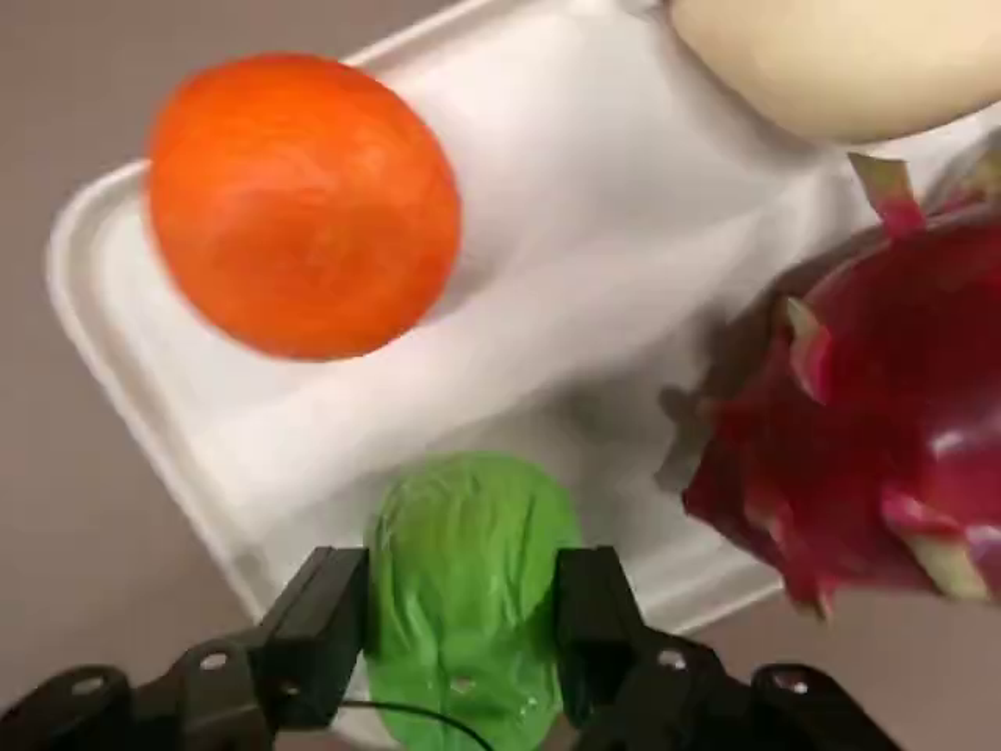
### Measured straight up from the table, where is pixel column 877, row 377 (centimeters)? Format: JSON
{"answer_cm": 6.8}

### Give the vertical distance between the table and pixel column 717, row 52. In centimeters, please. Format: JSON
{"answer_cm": 2.6}

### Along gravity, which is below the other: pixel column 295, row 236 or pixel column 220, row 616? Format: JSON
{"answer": "pixel column 220, row 616"}

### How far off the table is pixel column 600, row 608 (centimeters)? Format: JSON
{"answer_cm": 9.9}

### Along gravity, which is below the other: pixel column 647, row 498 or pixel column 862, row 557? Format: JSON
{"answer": "pixel column 647, row 498"}

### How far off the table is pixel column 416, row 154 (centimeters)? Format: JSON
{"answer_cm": 5.8}

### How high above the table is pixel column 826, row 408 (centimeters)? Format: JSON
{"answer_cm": 6.4}

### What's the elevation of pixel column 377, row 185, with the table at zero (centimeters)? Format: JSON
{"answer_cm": 6.6}

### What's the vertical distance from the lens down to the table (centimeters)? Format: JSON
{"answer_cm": 19.9}

